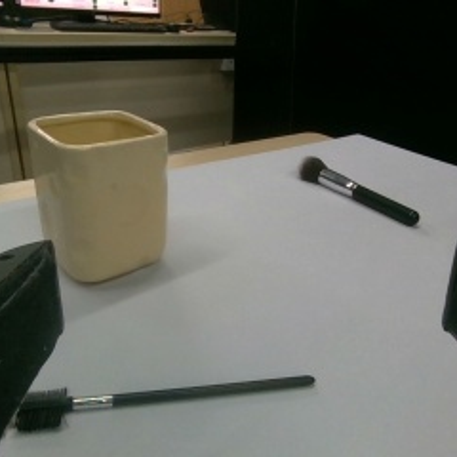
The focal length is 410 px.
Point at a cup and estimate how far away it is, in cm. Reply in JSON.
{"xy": [98, 149], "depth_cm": 25.9}
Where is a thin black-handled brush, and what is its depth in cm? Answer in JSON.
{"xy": [44, 406], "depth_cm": 21.0}
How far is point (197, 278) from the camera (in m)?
0.326
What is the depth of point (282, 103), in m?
1.565
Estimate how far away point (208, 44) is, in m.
1.329
